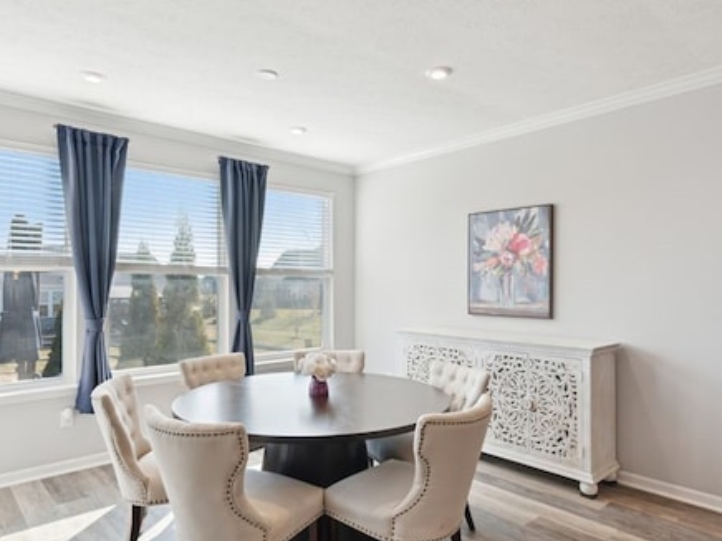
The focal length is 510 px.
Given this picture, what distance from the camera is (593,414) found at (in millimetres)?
3281

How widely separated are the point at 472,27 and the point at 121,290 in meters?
3.12

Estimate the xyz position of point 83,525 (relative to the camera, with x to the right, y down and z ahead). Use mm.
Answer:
(-1576, 1448, 2763)

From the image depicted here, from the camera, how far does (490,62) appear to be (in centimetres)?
298

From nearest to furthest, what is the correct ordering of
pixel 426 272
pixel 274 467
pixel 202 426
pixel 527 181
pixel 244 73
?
1. pixel 202 426
2. pixel 274 467
3. pixel 244 73
4. pixel 527 181
5. pixel 426 272

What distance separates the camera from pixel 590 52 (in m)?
2.88

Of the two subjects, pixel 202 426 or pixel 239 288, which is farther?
pixel 239 288

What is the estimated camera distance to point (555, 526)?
2.85m

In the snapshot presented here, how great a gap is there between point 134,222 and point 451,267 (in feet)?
8.93

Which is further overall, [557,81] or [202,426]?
[557,81]

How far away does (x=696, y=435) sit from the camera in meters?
3.20

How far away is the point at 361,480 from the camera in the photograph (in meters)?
2.28

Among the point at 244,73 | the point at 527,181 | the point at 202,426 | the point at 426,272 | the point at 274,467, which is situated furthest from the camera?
the point at 426,272

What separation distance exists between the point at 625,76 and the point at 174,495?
3.38 m

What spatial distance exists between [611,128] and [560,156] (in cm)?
38

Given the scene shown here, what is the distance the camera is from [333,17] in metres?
2.46

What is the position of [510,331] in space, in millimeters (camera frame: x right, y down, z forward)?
(1200, 499, 4123)

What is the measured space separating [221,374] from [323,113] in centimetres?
205

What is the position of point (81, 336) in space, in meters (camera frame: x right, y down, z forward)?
(-2.08, 0.49, 3.68)

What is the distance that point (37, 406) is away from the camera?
3.45 metres

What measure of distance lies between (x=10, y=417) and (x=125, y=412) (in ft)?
4.95

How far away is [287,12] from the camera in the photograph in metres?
2.41

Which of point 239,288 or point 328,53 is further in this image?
point 239,288
